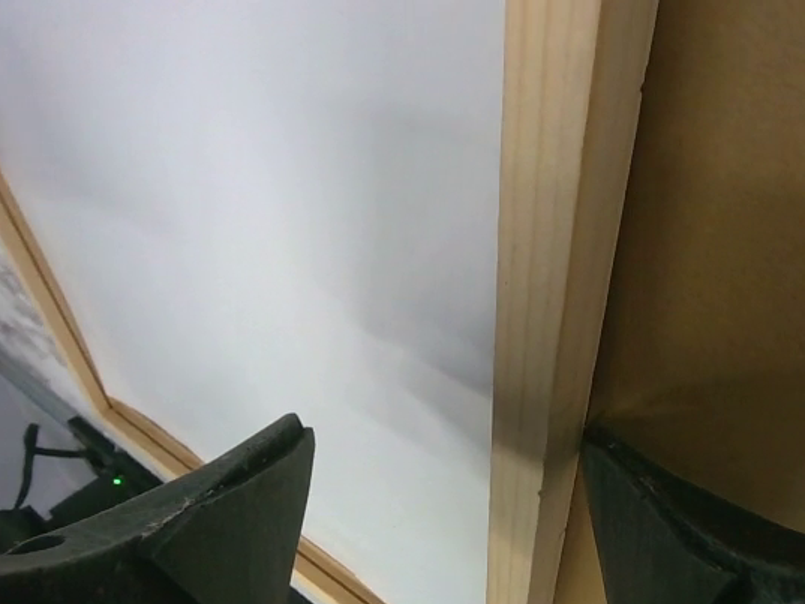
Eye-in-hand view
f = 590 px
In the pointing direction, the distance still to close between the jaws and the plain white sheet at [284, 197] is 6.5 centimetres.
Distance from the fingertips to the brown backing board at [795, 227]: 9.1 centimetres.
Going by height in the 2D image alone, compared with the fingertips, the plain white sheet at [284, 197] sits higher.
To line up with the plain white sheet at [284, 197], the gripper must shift left.
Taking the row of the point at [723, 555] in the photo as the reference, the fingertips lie above it.
